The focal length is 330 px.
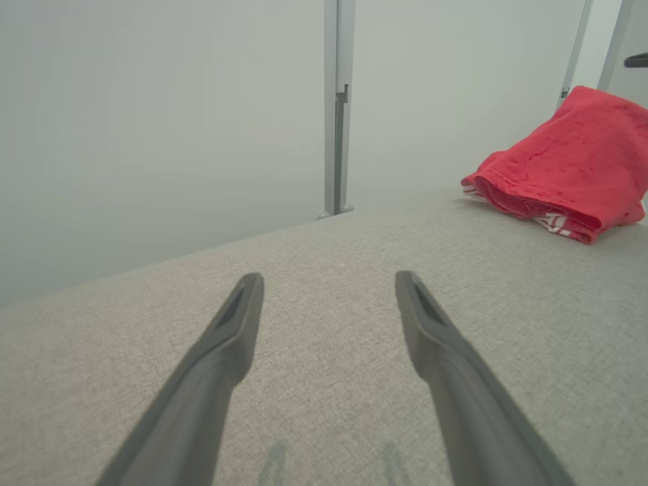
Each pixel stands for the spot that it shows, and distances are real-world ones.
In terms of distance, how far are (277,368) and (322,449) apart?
0.172ft

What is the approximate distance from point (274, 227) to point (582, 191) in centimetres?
52.4

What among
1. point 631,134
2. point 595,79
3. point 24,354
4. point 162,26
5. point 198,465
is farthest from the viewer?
point 595,79

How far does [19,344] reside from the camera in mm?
203

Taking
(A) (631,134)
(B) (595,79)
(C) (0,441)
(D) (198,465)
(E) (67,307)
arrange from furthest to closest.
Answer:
(B) (595,79), (A) (631,134), (E) (67,307), (C) (0,441), (D) (198,465)

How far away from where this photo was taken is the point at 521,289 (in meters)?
0.252

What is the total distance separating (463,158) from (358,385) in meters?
0.948

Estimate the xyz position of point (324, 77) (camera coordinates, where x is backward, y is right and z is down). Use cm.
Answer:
(-65.4, 0.1, -31.9)

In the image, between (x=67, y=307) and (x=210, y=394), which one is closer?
(x=210, y=394)

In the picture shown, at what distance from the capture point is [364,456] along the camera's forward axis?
13.5 centimetres

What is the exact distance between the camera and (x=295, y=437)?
0.471 feet

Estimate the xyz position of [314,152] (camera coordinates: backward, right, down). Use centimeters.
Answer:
(-70.1, -1.9, -18.7)

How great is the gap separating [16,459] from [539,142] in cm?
52.8

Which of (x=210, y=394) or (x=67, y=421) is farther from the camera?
(x=67, y=421)

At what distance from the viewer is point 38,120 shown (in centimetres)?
43.7

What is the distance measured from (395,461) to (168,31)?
58.8cm

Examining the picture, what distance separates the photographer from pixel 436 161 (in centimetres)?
91.9

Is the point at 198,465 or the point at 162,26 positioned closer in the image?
the point at 198,465

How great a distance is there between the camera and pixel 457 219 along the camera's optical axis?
0.397 metres

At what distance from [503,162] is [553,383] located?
1.048 feet

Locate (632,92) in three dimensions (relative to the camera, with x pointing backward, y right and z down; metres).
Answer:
(-0.935, 0.915, -0.449)

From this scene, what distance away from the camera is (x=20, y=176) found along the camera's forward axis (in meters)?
0.445

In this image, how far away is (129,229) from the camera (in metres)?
0.546
